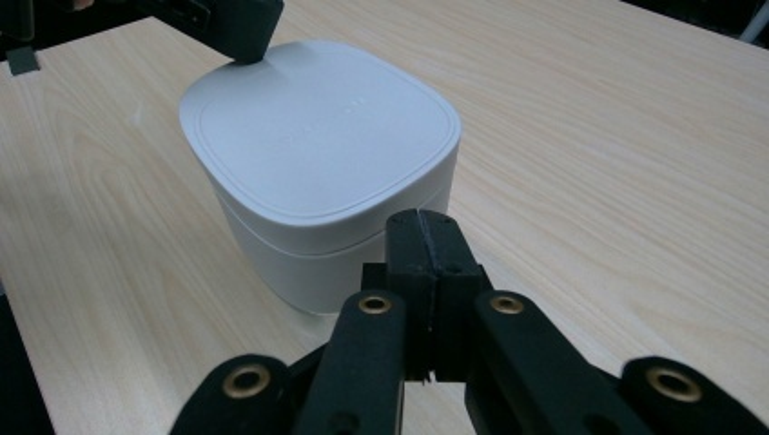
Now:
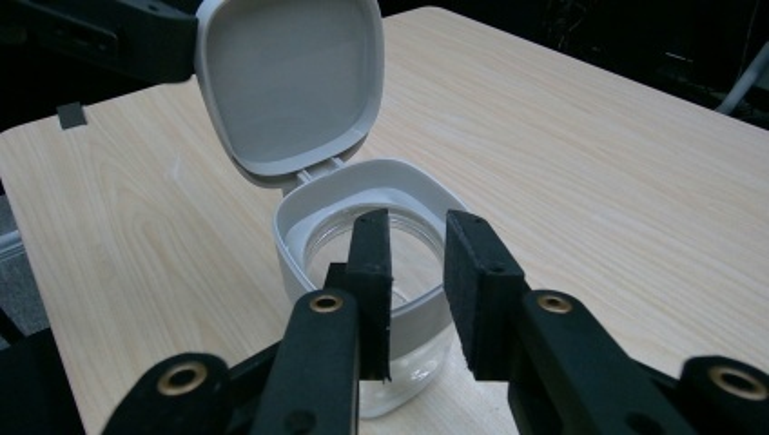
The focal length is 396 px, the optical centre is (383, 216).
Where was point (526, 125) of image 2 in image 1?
[521, 58]
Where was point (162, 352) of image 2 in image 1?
[121, 303]
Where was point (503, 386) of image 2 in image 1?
hidden
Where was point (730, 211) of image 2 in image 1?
[741, 142]
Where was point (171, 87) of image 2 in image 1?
[133, 29]
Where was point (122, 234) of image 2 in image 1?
[79, 183]
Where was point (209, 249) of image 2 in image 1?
[173, 196]
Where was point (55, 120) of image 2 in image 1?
[5, 66]
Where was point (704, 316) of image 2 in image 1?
[708, 251]
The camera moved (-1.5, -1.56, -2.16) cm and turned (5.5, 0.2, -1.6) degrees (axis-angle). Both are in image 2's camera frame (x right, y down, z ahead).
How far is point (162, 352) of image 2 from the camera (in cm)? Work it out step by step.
In image 1: (121, 303)
Lens distortion: small
Corrected for the turn = (121, 303) rotated by (-5.5, -0.2, 1.6) degrees = (109, 336)
Disparity in x = 109 - 162 = -53 px
Pixels from centre = 109 - 383 = -274 px
Depth = (focal length * move right - pixels from centre * move ahead) / disparity = (396 * (-1.5) - (-274) * (-2.16)) / (-53) = (-594 - 591.84) / (-53) = -1185.84 / (-53) = 22.4 cm
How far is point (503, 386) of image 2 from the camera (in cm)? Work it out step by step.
In image 1: hidden, so can't triangulate
Estimated depth: about 21.5 cm
